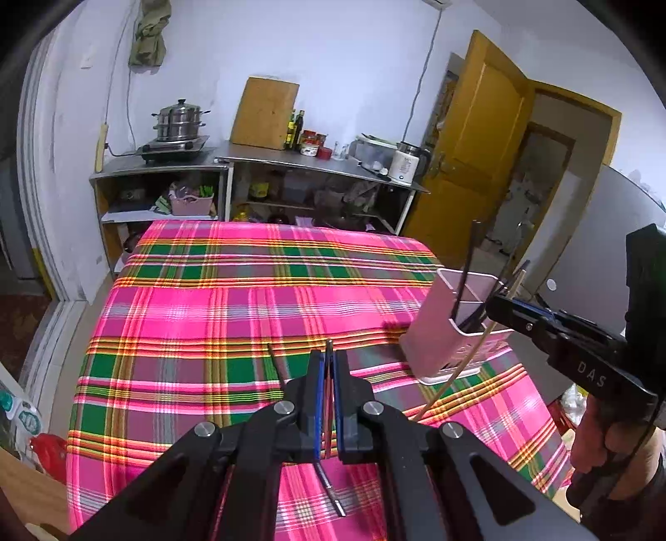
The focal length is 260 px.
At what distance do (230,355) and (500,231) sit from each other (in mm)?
4087

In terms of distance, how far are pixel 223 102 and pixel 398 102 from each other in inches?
45.00

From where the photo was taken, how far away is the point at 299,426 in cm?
7.5

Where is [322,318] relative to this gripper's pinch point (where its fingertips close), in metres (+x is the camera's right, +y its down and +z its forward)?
(-0.011, 0.008, 0.264)

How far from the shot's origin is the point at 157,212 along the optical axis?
104.0cm

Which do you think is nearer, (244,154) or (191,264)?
(191,264)

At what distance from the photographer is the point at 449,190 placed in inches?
59.76

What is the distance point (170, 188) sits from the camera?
102.0 centimetres

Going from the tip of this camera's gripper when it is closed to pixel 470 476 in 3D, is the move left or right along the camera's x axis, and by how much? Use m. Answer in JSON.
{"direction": "right", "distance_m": 0.036}

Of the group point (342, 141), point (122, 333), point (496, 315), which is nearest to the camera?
point (496, 315)

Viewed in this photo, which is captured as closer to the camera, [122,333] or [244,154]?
[122,333]

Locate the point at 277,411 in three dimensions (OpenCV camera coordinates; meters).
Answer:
(-0.017, 0.040, 0.078)

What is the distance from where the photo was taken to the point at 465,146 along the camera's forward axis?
51.50 inches

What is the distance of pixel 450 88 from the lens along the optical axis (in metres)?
1.20

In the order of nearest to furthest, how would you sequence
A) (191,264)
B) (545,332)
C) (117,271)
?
(545,332) < (191,264) < (117,271)

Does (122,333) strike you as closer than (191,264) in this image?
Yes

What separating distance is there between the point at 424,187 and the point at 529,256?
6.623 ft

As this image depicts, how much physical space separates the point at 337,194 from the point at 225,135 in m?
0.82

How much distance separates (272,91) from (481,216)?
179.8 centimetres

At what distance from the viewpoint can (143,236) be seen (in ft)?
1.47

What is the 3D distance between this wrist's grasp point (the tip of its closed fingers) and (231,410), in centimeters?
19.1

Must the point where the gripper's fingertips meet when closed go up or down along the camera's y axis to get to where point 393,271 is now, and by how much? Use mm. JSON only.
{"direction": "up", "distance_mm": 79}

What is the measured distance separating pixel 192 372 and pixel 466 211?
2.00 m

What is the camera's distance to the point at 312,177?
148.9 cm

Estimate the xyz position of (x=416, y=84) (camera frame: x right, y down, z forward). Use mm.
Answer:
(597, -1436, 1266)

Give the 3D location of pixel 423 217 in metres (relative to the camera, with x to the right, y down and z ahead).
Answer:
(0.631, -0.503, 1.607)

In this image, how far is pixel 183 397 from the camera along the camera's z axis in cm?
24.1
